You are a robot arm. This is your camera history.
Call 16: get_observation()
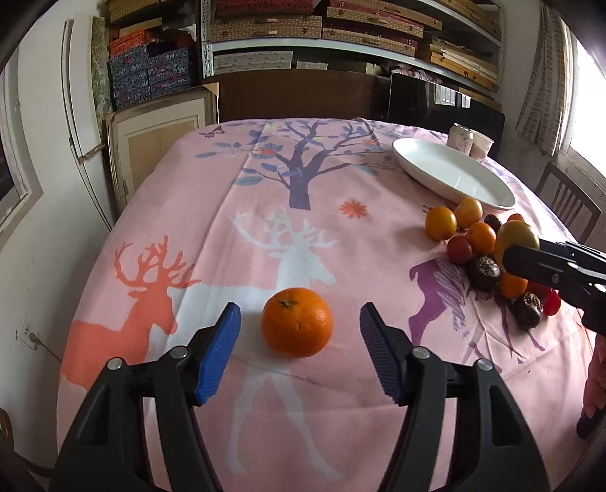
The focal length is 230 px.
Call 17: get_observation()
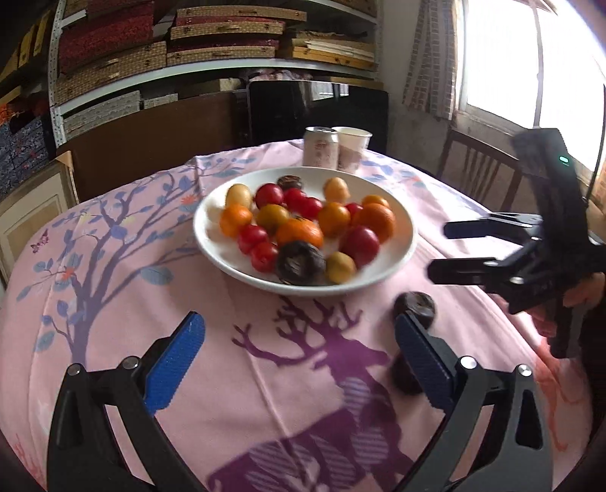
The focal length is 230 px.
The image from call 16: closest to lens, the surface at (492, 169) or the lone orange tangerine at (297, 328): The lone orange tangerine at (297, 328).
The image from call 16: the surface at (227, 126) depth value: 0.494 m.
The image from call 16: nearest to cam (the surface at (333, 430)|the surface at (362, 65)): The surface at (333, 430).
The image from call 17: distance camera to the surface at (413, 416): 0.121 m.
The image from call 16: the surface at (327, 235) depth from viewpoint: 0.230 m.
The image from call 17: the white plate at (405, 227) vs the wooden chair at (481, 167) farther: The wooden chair.
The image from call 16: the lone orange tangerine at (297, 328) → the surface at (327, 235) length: 0.125 m.
